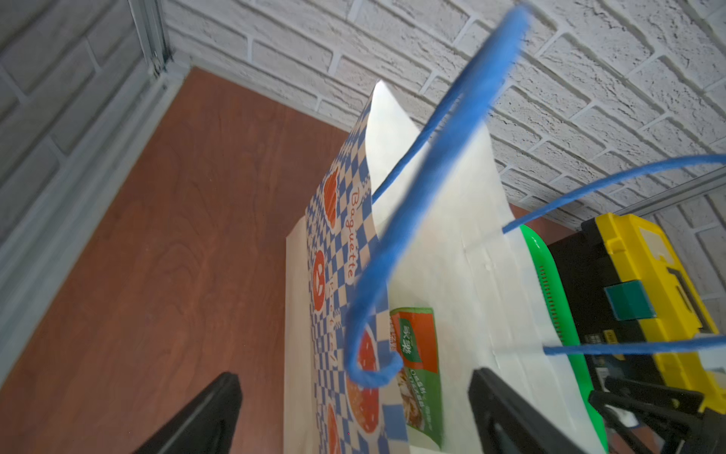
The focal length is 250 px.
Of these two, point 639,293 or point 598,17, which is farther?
point 639,293

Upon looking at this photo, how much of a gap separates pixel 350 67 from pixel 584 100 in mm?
446

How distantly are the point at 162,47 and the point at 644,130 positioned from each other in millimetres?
935

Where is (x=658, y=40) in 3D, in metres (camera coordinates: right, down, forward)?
(0.464, -0.280, 0.393)

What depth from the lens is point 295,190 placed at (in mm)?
433

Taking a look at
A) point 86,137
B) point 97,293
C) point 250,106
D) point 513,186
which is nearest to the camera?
point 97,293

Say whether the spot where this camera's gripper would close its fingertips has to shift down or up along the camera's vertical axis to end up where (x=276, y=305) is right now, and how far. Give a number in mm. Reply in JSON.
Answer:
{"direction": "down", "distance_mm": 42}

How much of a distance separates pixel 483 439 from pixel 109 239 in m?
0.408

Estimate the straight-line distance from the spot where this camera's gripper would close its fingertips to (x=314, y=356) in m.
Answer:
0.141

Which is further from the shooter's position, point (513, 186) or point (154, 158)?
point (513, 186)

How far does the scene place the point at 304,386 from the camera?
247 mm

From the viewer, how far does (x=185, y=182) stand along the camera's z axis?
0.364m

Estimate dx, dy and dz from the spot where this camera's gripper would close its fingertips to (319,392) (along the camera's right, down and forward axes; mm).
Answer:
(-31, 69, 109)

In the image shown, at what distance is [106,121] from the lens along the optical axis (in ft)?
1.228

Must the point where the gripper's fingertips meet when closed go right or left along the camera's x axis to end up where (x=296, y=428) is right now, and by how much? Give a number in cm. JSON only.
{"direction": "left", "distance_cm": 6.3}

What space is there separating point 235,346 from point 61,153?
0.328 metres

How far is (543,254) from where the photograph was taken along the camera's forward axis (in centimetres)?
53.6

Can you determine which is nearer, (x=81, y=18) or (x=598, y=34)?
(x=81, y=18)

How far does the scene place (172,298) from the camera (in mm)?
305

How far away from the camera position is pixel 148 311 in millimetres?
292

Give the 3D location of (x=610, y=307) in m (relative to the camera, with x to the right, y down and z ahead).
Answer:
(0.513, 0.139, 0.513)

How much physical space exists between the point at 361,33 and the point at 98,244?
0.465 metres

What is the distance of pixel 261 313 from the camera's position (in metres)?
0.337

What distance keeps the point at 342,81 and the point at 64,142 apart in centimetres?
42.0

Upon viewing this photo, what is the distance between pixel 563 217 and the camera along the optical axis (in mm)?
778

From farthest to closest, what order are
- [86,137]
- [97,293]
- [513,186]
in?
1. [513,186]
2. [86,137]
3. [97,293]

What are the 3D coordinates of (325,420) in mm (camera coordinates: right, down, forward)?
(-23, 128, 185)
